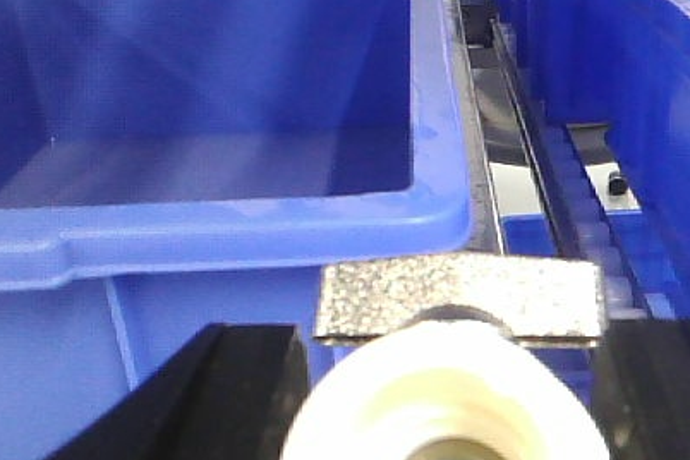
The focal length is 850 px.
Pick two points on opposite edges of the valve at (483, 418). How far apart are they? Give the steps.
Actual span ≈ 3.3 cm
Edges: (296, 418), (593, 418)
Apparent span = 593 − 296 = 297 px
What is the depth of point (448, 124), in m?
0.298
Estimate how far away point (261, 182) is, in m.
0.638
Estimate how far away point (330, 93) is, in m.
0.701
